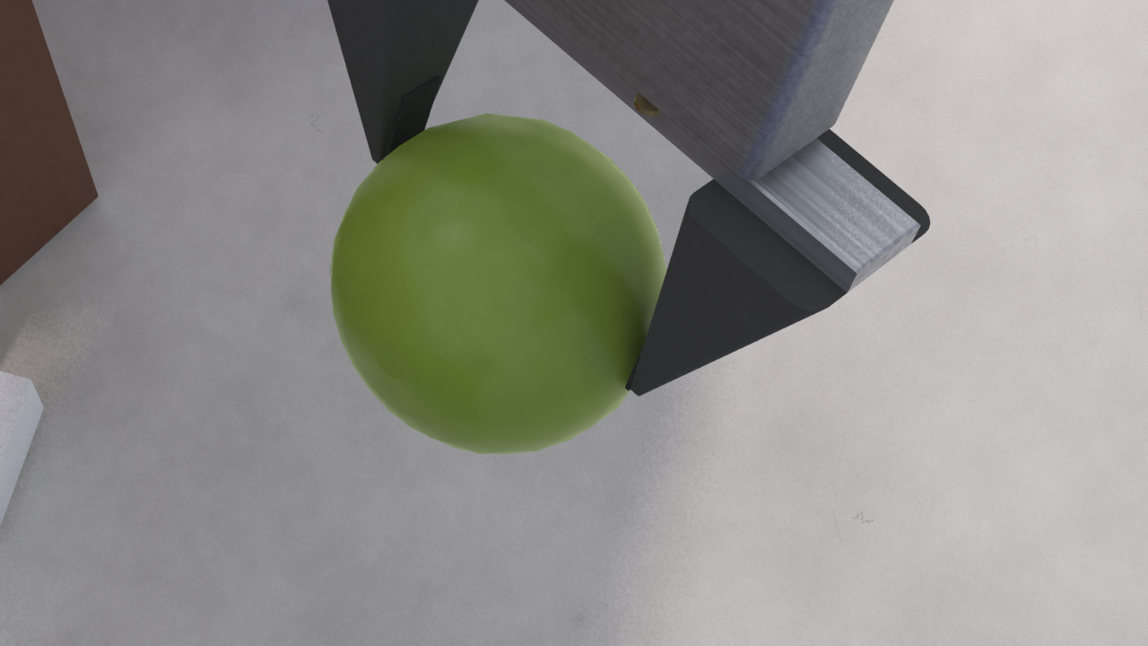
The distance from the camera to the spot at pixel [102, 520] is 73.5 centimetres.
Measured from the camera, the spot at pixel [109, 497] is 73.7 centimetres away.
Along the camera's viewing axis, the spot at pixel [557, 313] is 52.2 centimetres out.
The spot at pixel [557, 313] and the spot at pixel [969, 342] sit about 25.6 centimetres from each other.
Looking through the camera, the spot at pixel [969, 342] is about 75.5 centimetres away.
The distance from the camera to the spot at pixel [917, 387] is 75.1 centimetres.
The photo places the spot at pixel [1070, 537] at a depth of 73.7 centimetres.
